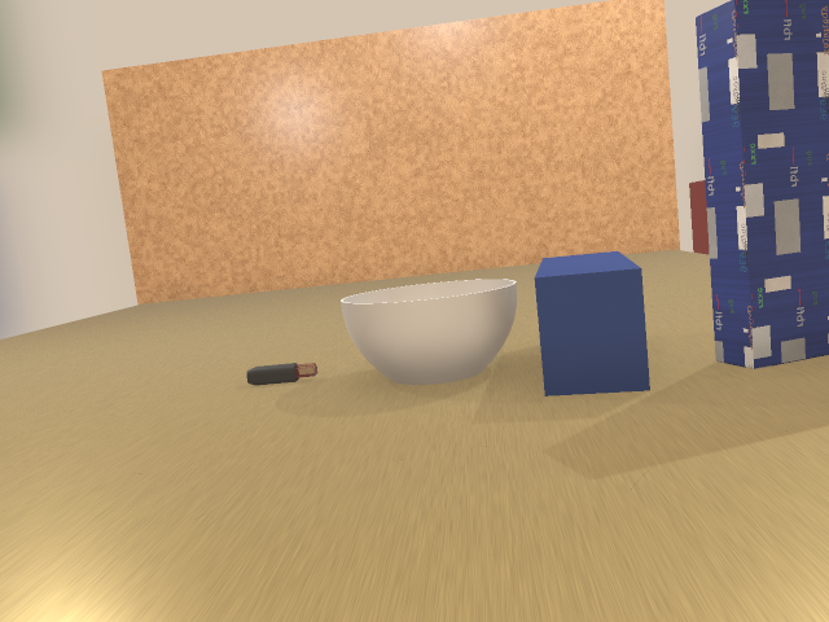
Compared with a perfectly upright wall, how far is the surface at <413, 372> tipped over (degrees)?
42
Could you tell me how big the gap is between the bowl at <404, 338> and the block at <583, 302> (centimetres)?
1.7
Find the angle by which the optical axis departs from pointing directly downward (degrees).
83
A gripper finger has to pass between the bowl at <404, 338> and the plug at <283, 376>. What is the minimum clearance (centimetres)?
4.2
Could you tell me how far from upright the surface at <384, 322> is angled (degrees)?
7
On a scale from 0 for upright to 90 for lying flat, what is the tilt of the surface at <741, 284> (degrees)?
0
